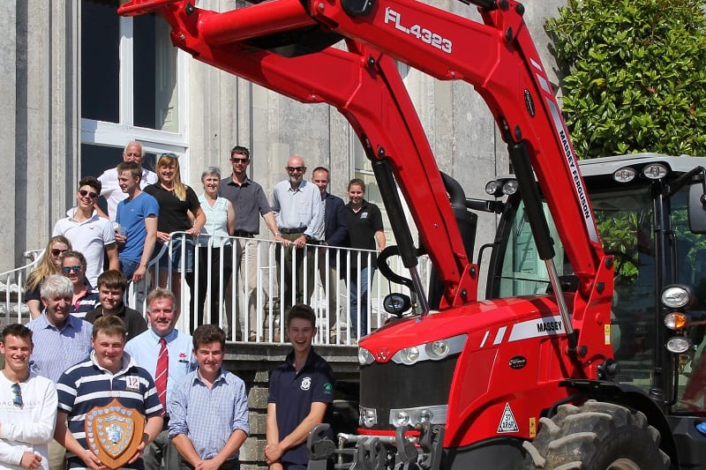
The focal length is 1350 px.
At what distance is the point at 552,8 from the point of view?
723 inches

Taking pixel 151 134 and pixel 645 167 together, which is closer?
pixel 645 167

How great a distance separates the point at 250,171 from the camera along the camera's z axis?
14396mm

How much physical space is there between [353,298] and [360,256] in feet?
1.39

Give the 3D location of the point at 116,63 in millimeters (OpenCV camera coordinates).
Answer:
(-2415, -1758, 13758)

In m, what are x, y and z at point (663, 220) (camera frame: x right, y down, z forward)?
(2.03, -0.10, 8.92)

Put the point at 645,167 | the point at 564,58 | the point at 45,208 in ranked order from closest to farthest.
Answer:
the point at 645,167, the point at 45,208, the point at 564,58

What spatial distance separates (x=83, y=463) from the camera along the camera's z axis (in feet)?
26.1

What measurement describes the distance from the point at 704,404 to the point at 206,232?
16.1 ft

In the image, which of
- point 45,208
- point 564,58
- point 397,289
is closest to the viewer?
point 45,208

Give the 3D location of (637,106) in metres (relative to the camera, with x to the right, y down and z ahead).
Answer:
(3.67, -1.66, 17.62)

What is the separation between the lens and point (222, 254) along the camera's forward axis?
464 inches

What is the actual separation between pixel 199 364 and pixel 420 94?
8.81 m

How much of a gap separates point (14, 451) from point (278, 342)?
4.70m

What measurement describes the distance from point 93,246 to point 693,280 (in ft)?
15.2

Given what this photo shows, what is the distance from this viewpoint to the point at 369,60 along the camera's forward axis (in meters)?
8.24

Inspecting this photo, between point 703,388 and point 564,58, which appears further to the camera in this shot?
point 564,58

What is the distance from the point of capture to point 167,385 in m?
8.79

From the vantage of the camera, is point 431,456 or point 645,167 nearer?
point 431,456

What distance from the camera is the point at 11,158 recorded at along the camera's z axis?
40.0ft

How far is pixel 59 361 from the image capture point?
8751 millimetres

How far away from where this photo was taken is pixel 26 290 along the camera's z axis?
11255 mm

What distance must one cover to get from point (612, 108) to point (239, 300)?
726 cm
